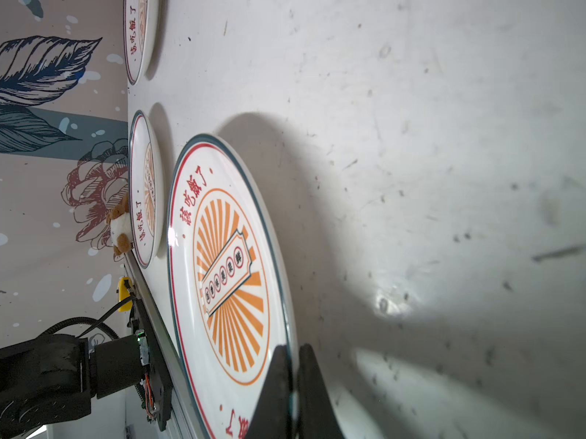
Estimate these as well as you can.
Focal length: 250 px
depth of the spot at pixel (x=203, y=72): 18 cm.
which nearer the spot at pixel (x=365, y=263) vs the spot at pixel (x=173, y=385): The spot at pixel (x=365, y=263).
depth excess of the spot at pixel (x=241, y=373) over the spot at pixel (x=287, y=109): 4 cm.
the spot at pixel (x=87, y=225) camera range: 54 cm.
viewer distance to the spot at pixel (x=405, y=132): 7 cm.
